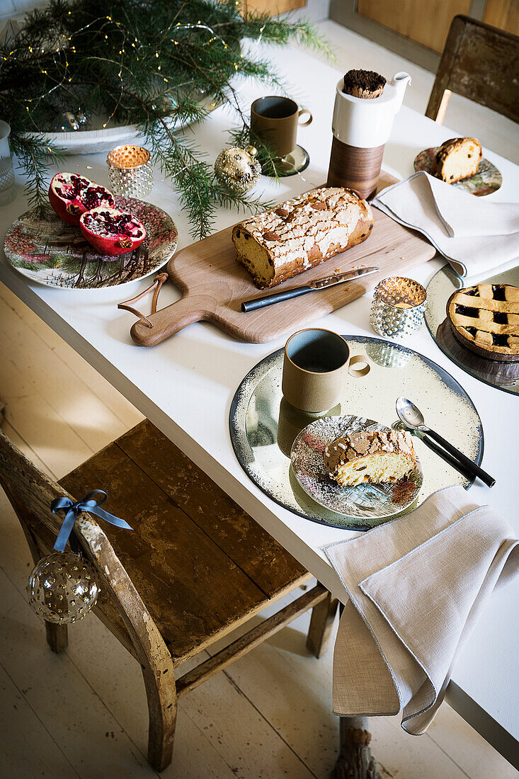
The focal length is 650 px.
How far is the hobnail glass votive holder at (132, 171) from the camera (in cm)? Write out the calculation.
Edge pixels: (129, 144), (129, 197)
Real size across the view ≈ 10.4 cm
Size in pixels = 197 - 144 = 53 px
Distance = focal length * real size / size in pixels = 650 * 10.4 / 53 = 127.5 cm
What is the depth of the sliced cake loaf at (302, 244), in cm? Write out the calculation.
Edge pixels: (239, 262), (365, 201)
Real size across the view ≈ 24.3 cm
Size in pixels = sqrt((365 - 239)^2 + (262 - 201)^2) = 140 px
Distance = focal length * real size / size in pixels = 650 * 24.3 / 140 = 112.8 cm
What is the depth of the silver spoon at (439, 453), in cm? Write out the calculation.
Edge pixels: (395, 421), (475, 478)
Real size across the view ≈ 13.7 cm
Size in pixels = sqrt((475 - 395)^2 + (478 - 421)^2) = 98 px
Distance = focal length * real size / size in pixels = 650 * 13.7 / 98 = 90.9 cm
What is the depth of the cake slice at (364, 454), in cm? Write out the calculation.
Edge pixels: (323, 461), (415, 453)
Real size across the view ≈ 12.2 cm
Size in pixels = sqrt((415 - 323)^2 + (461 - 453)^2) = 92 px
Distance = focal length * real size / size in pixels = 650 * 12.2 / 92 = 86.2 cm
